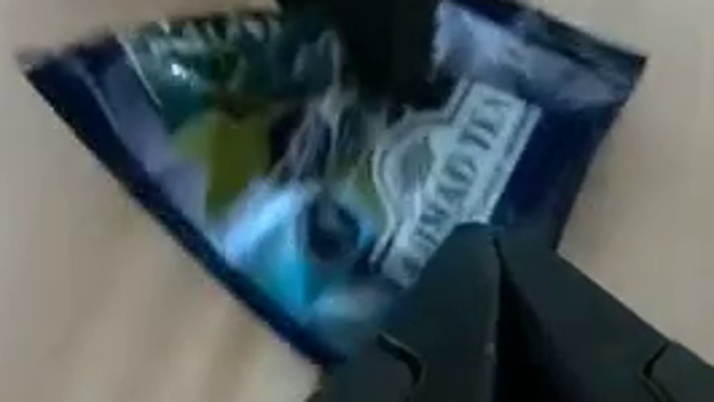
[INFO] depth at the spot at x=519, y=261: 9.3 centimetres
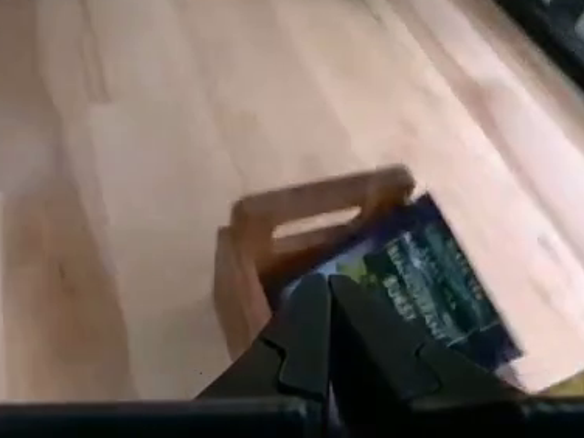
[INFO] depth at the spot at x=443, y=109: 31.3 centimetres
